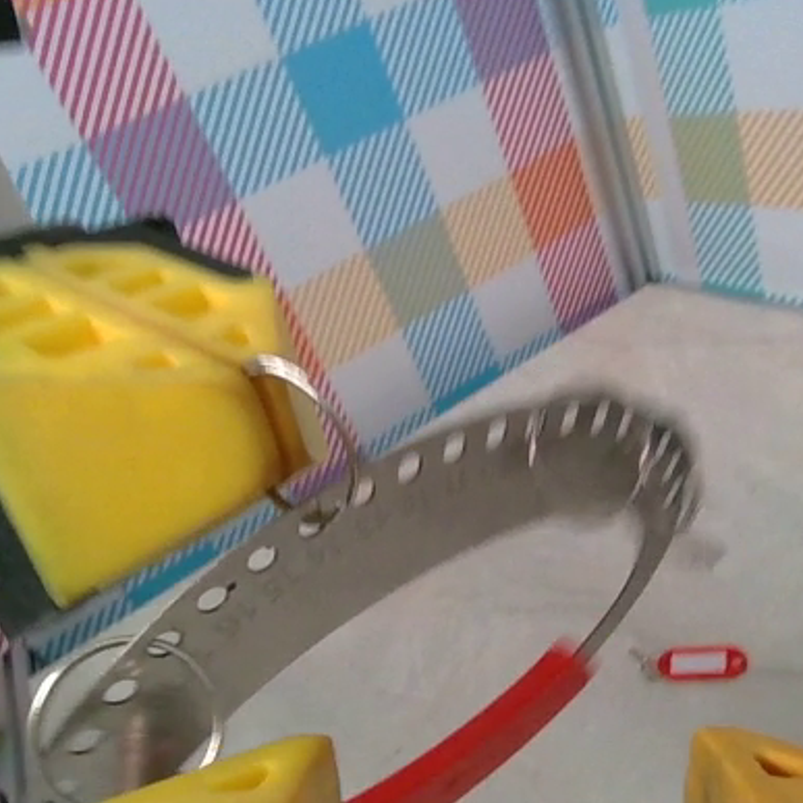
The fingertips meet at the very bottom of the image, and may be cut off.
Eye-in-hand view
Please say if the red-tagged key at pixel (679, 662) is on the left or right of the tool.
Right.
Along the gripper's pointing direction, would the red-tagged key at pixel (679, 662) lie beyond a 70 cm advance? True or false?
False.
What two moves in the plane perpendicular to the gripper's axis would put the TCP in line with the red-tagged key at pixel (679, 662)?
10.0 cm right / 22.6 cm down.
